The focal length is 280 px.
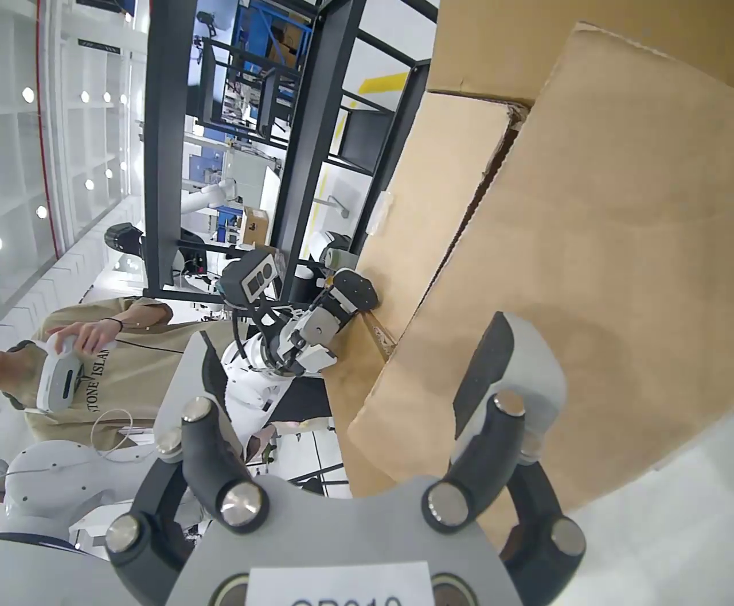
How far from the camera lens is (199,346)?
0.331 feet

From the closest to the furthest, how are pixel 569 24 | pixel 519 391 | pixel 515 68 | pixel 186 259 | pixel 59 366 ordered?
1. pixel 519 391
2. pixel 569 24
3. pixel 515 68
4. pixel 59 366
5. pixel 186 259

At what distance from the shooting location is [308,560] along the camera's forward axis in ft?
0.17

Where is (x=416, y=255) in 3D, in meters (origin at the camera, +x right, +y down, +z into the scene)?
(0.052, -0.040, 0.265)

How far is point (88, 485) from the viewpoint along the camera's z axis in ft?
1.25

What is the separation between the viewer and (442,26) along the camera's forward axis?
21.7 cm

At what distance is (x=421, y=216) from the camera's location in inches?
10.06

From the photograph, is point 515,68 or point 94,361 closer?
point 515,68

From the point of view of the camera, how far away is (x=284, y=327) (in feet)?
1.11

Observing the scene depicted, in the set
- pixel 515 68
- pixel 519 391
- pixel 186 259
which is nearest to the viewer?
pixel 519 391

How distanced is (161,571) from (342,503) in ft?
0.13

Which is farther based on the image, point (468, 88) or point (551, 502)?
point (468, 88)

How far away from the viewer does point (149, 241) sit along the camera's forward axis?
0.61 metres

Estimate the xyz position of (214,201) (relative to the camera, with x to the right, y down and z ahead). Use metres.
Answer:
(-0.692, -0.450, 1.286)

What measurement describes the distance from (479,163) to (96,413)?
0.94 metres

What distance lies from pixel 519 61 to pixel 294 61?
3.46 metres

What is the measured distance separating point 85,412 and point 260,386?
599mm

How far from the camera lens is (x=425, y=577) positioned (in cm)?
4.9

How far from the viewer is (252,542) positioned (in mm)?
53

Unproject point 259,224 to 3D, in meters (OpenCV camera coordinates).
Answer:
(-0.586, -0.414, 1.588)

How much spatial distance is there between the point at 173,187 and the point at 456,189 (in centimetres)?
74.6

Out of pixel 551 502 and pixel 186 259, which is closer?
pixel 551 502

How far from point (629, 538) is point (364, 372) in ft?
0.92
